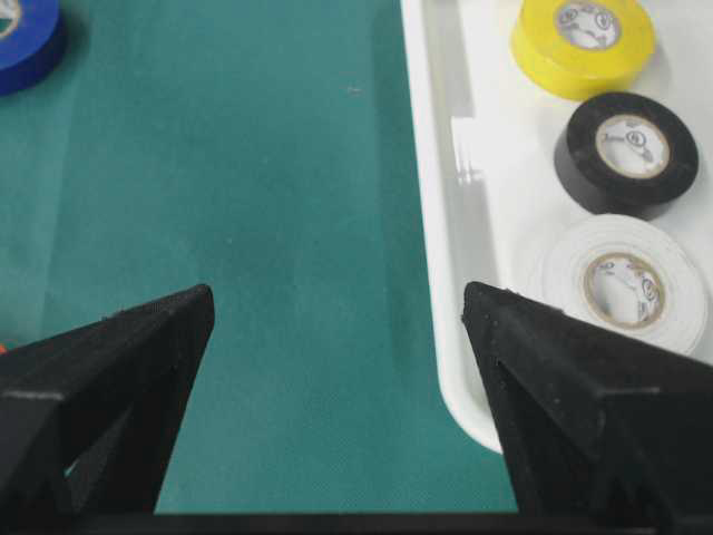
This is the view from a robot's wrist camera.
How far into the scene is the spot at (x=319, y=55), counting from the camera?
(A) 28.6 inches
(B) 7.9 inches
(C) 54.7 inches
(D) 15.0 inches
(D) 15.0 inches
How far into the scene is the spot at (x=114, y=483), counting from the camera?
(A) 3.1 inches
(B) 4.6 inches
(B) 4.6 inches
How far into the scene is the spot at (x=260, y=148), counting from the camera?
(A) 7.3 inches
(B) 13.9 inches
(B) 13.9 inches
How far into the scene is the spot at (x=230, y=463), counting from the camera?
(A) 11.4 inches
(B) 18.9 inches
(A) 11.4 inches
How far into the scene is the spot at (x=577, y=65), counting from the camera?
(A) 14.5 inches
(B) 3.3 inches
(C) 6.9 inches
(A) 14.5 inches
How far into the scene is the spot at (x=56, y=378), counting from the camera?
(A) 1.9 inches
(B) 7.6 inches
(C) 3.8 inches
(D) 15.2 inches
(C) 3.8 inches
